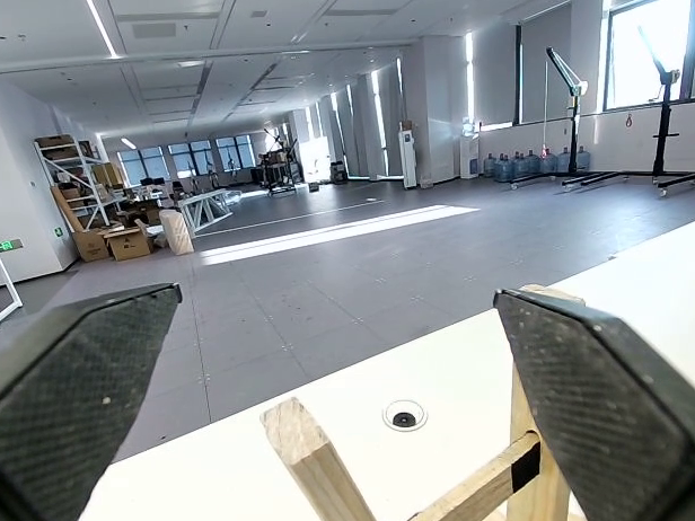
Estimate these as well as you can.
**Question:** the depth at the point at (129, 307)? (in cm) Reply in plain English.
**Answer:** Depth: 7.5 cm.

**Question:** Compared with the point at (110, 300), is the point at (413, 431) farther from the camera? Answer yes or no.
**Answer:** Yes

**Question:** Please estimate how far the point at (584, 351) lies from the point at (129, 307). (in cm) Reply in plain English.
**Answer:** Straight line: 9.2 cm.

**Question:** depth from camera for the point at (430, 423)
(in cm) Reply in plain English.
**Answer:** It's about 42.2 cm away.

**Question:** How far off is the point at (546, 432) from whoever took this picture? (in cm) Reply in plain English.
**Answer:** The camera is 7.2 cm from the point at (546, 432).

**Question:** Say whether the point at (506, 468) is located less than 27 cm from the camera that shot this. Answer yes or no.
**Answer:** Yes

